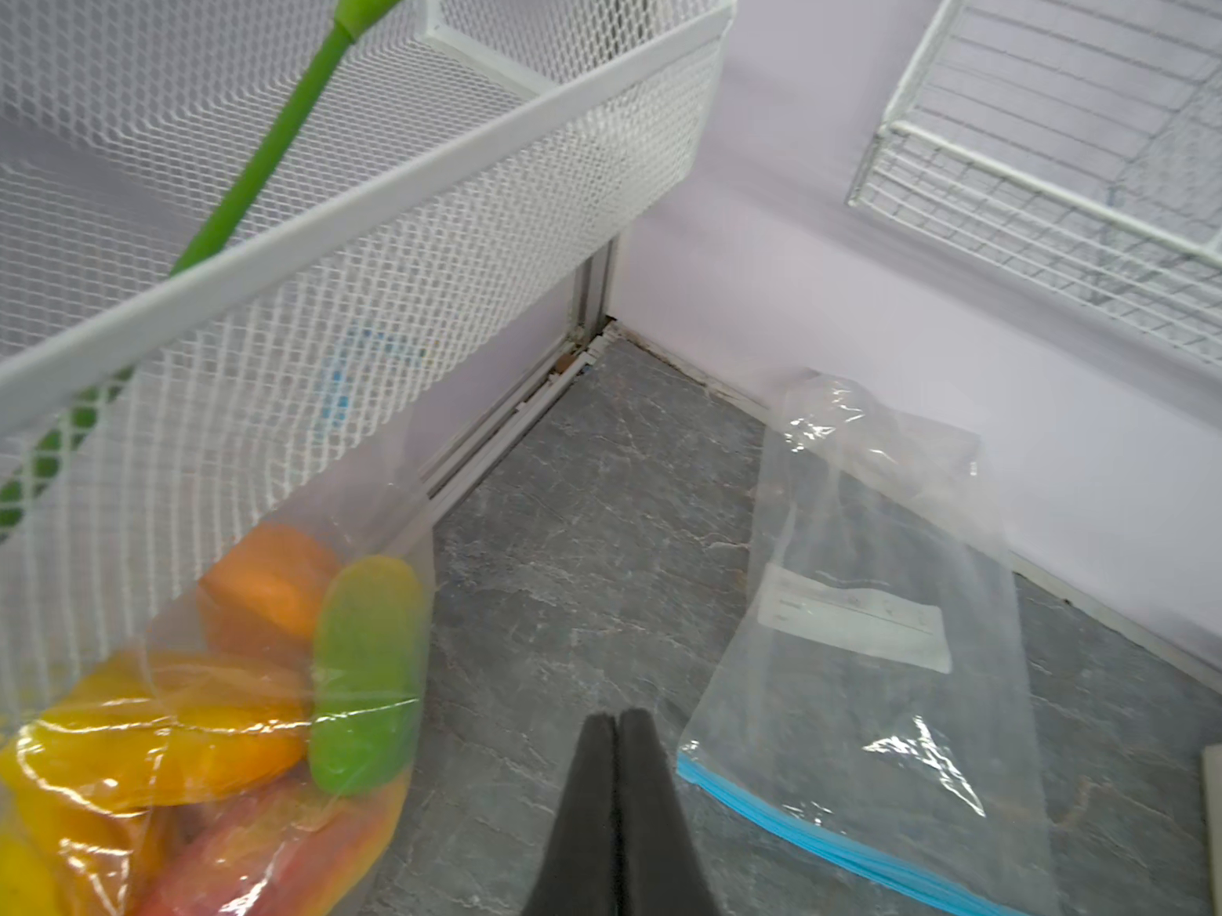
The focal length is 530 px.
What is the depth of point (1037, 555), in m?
0.484
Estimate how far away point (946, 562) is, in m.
0.462
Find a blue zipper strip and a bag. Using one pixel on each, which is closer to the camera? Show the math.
Blue zipper strip: at (887, 870), depth ≈ 32.7 cm
Bag: at (861, 733), depth ≈ 37.4 cm
Comparison: 32.7 < 37.4
Closer to the camera: blue zipper strip
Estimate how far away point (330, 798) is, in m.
0.232
